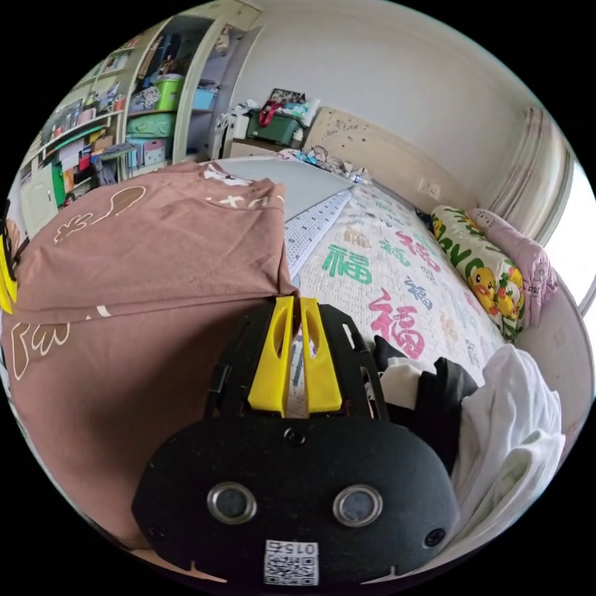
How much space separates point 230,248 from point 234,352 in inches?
6.65

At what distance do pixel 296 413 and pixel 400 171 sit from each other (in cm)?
215.4

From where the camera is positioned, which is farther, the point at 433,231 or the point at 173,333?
the point at 433,231

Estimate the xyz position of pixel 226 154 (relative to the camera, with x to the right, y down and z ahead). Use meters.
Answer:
(-0.727, -1.482, 1.319)

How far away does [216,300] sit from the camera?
164 mm

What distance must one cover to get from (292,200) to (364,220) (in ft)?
0.839

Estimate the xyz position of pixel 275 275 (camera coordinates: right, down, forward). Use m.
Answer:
(-0.026, -0.029, 0.197)

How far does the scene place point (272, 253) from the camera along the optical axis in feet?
0.702

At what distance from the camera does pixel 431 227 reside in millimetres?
1067

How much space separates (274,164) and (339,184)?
0.365m

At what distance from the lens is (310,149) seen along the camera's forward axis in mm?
1195

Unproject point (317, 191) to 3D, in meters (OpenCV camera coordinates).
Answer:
(0.070, -0.393, 0.555)

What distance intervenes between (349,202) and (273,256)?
60.5 centimetres

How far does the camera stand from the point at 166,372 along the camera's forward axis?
111 mm

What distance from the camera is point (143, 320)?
122mm

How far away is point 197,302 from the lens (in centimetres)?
15.4

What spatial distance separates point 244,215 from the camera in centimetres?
25.7

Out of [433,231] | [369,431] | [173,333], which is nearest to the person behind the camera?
[369,431]

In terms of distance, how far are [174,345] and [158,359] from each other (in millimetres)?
19

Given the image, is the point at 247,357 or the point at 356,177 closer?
the point at 247,357

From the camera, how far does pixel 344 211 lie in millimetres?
515

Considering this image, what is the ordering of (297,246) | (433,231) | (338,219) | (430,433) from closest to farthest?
(430,433) < (297,246) < (338,219) < (433,231)

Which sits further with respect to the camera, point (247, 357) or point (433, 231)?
point (433, 231)
